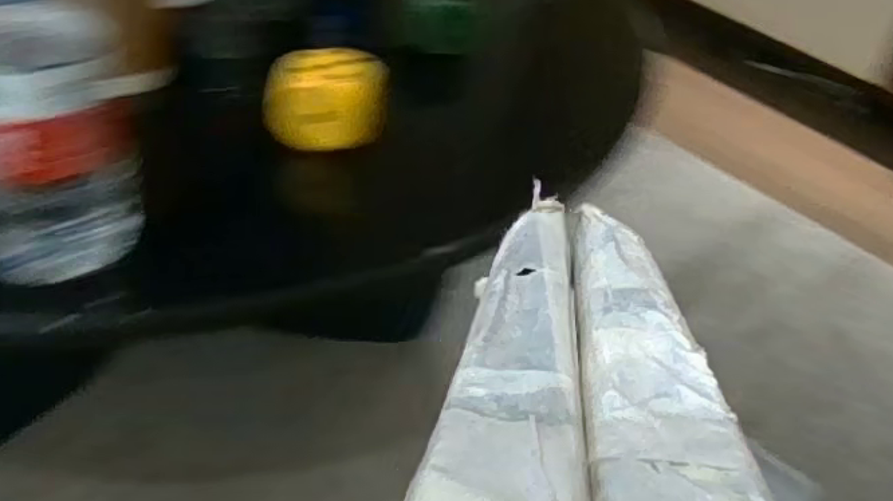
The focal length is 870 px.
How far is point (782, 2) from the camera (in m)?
1.683
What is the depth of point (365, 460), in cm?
92.0
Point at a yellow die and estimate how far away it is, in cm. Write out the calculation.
Position in the image: (326, 83)
Endpoints: (325, 48), (325, 150)
Apparent span = 150 − 48 = 102 px
Physical span ≈ 6.4 cm
Distance = focal length × physical span / apparent span = 870 × 6.4 / 102 = 54.6 cm
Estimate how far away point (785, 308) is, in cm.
123.1
